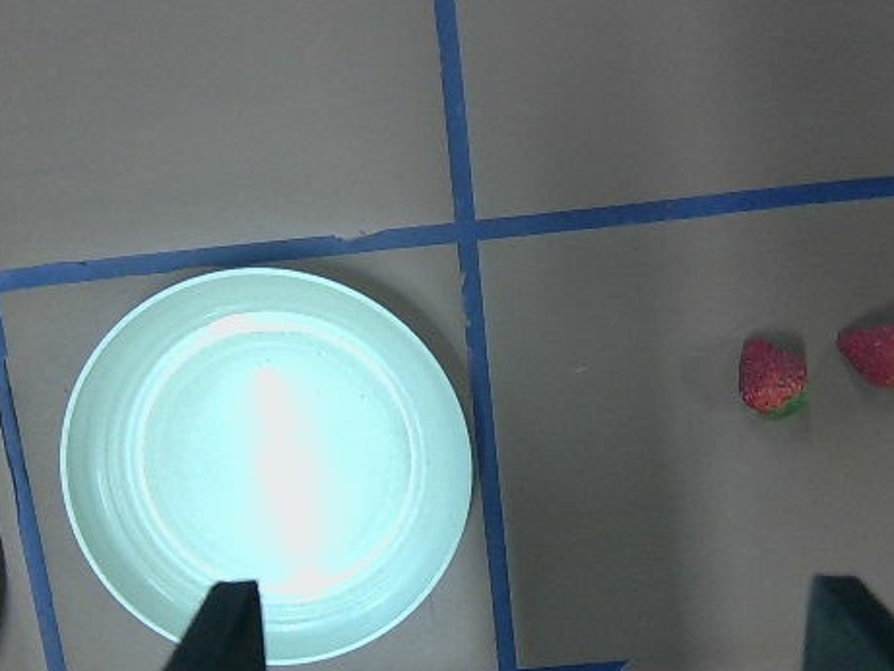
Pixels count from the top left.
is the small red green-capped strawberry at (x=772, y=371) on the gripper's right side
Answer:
Yep
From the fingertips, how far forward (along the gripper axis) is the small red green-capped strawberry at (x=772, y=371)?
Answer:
279 millimeters
